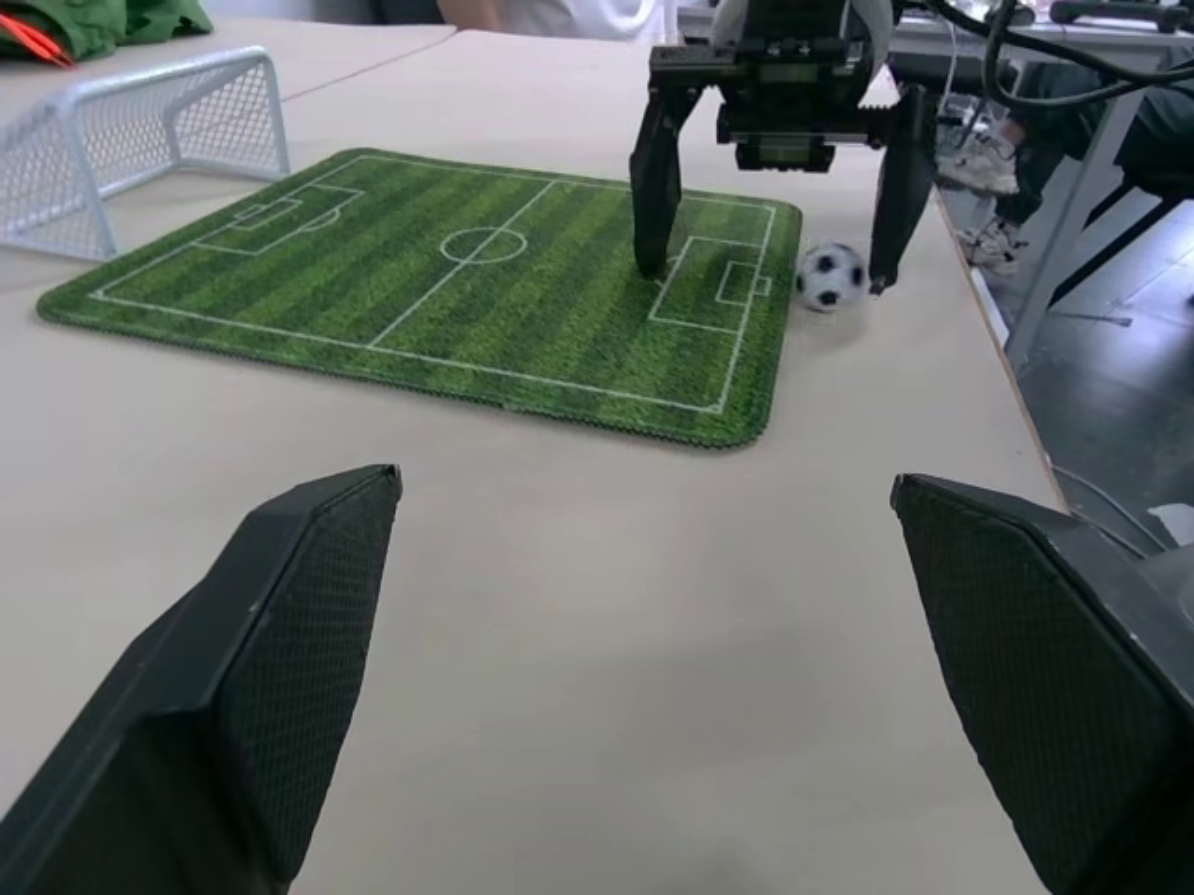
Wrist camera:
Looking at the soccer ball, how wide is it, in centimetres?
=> approx. 2.2 centimeters
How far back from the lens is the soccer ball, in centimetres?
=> approx. 24.7 centimeters
